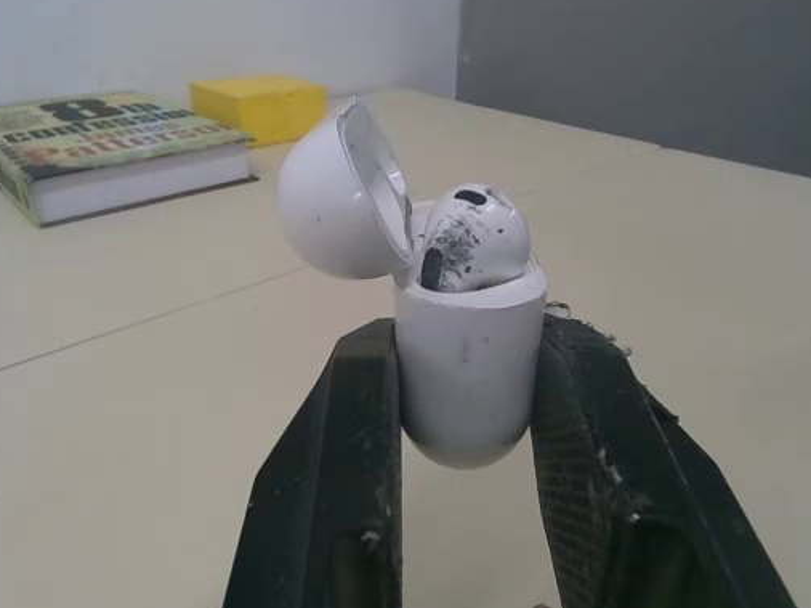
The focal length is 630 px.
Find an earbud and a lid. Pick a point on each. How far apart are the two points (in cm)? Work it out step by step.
Earbud: pixel (473, 249), depth ≈ 7.5 cm
Lid: pixel (342, 196), depth ≈ 7.0 cm
Difference in the image plane ≈ 1.6 cm
Depth difference = 7.5 − 7.0 = 0.5 cm
Straight-line distance = √(difference in the image plane² + depth difference²) = √(1.6² + 0.5²) = 1.7 cm
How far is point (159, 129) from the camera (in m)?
0.486
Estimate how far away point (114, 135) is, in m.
0.463
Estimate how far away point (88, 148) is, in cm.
43.6
